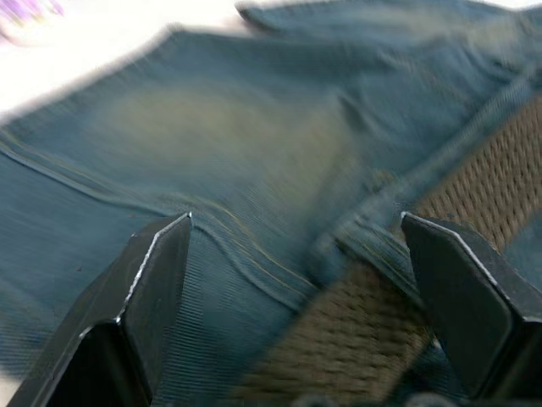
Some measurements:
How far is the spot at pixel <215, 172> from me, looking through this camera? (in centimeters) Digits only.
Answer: 16.4
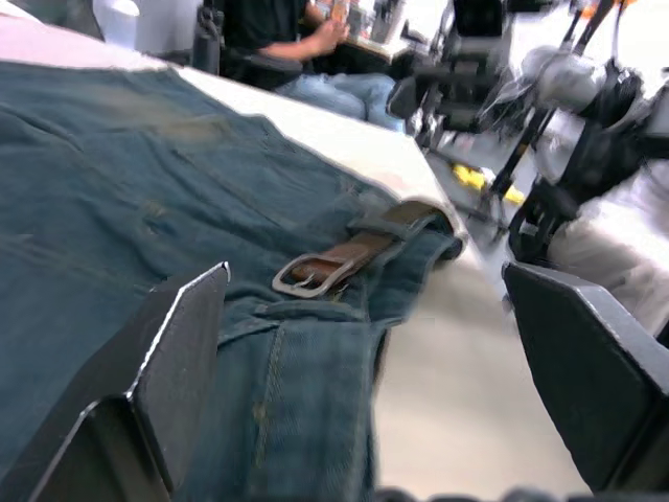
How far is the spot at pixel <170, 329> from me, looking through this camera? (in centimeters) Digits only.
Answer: 6.9
